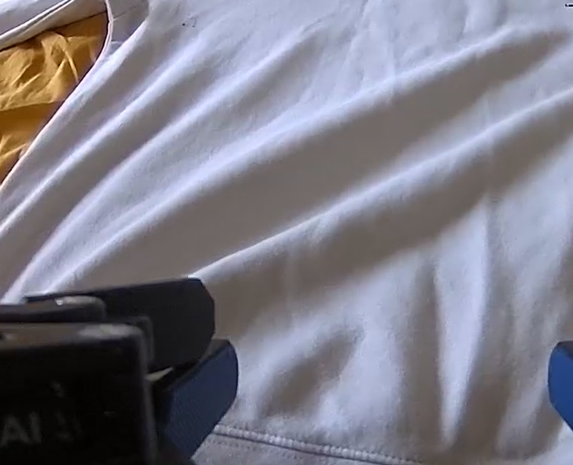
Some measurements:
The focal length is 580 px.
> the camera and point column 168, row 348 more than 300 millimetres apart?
Nope.
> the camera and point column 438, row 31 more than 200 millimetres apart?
Yep.
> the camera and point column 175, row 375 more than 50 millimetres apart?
Yep.
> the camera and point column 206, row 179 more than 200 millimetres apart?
Yep.
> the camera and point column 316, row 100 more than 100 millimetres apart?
Yep.
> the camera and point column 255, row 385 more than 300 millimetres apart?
Nope.
